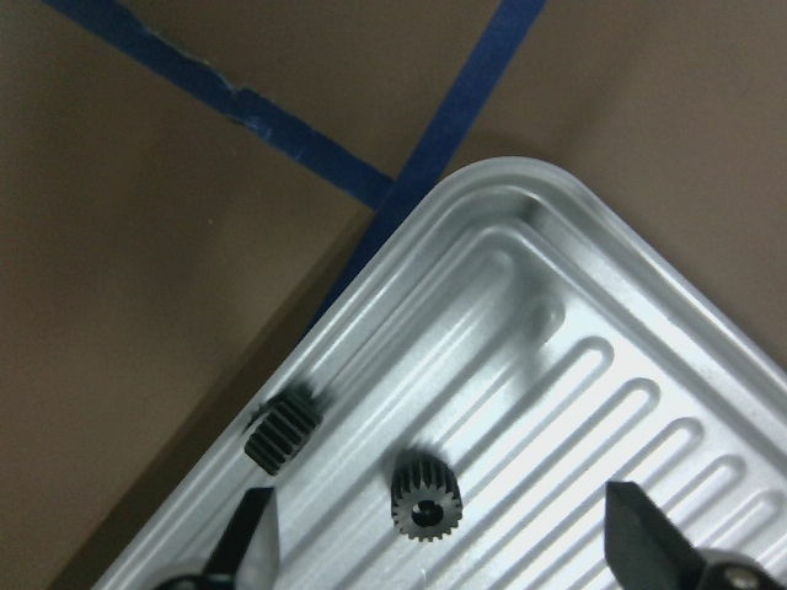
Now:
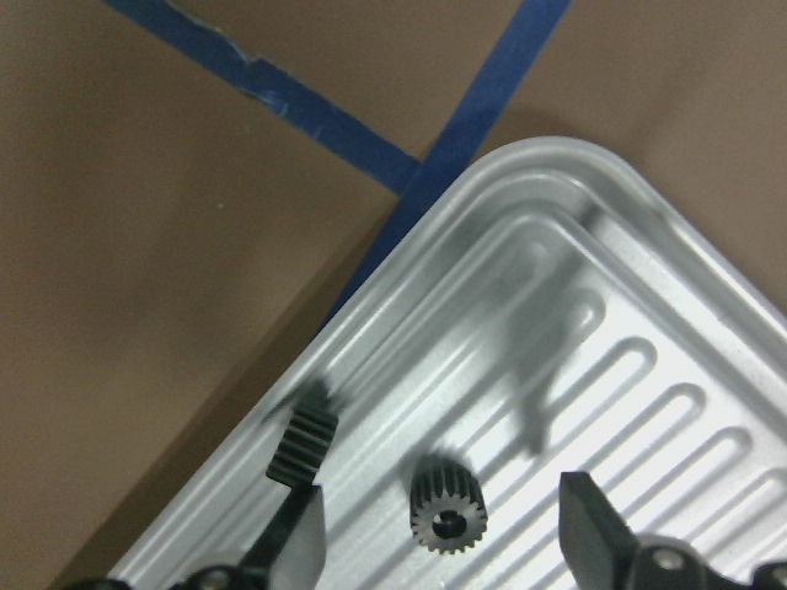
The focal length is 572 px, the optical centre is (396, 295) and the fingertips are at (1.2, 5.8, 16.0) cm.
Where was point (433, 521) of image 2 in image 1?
[412, 511]
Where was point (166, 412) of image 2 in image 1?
[160, 415]
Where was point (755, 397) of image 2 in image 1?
[706, 390]
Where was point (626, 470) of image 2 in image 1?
[589, 460]
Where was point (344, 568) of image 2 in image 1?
[331, 558]
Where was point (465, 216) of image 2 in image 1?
[436, 228]
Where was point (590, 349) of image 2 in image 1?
[553, 349]
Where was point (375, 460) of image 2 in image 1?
[358, 455]
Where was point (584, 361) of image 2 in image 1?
[548, 360]
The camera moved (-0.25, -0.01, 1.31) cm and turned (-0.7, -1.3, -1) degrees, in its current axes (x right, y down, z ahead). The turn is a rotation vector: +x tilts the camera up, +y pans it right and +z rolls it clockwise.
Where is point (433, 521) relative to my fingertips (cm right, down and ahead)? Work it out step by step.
In image 1: (412, 511)
Lens distortion: small
With the camera's turn undone = (412, 511) rotated by (0.7, 1.3, 1) degrees = (421, 504)
Parallax in y = 504 - 521 = -17 px
Pixels from centre = 504 - 295 = 209 px
Depth = (focal length × move down - pixels from centre × move ahead) / parallax = (572 × (-0.01) - 209 × 1.31) / (-17) = (-5.72 - 273.79) / (-17) = -279.51 / (-17) = 16.4 cm
Right of the camera = (x - centre x) × depth / focal length = (433 - 396) × 16.4 / 572 = 1.1 cm
Down from the camera = (y - centre y) × depth / focal length = (521 - 295) × 16.4 / 572 = 6.5 cm
From the fingertips = (right, down, depth) - fingertips = (1.1, 6.5, 16.4) - (1.2, 5.8, 16.0) = (-0.1, 0.7, 0.4) cm
Would closing now pinch that exact spot? yes
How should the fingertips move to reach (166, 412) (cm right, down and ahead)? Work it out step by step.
In image 1: (160, 415)
Lens distortion: small
With the camera's turn undone = (160, 415) rotated by (0.7, 1.3, 1) degrees = (174, 403)
Parallax in y = 403 - 412 = -9 px, too small to triangulate
Estimated depth ≈ 16.6 cm
Right of the camera = (x - centre x) × depth / focal length = (166 - 396) × 16.6 / 572 = -6.7 cm
Down from the camera = (y - centre y) × depth / focal length = (412 - 295) × 16.6 / 572 = 3.4 cm
From the fingertips = (right, down, depth) - fingertips = (-6.7, 3.4, 16.6) - (1.2, 5.8, 16.0) = (-7.9, -2.4, 0.6) cm
Would closing now pinch that exact spot? no
